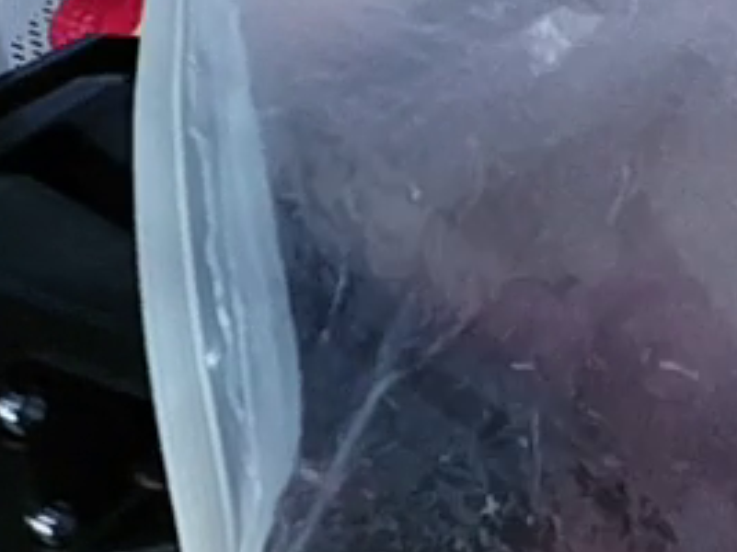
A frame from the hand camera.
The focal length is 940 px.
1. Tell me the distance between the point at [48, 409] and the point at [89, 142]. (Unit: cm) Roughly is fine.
4 cm
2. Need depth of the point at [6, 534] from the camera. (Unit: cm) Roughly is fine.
12 cm
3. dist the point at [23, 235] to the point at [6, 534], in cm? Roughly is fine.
4 cm
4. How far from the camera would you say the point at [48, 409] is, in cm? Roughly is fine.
11 cm
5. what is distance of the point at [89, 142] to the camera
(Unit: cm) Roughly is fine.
13 cm
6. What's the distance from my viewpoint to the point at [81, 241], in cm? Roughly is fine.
11 cm
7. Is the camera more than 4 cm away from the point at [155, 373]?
yep
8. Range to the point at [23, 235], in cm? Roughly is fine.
10 cm
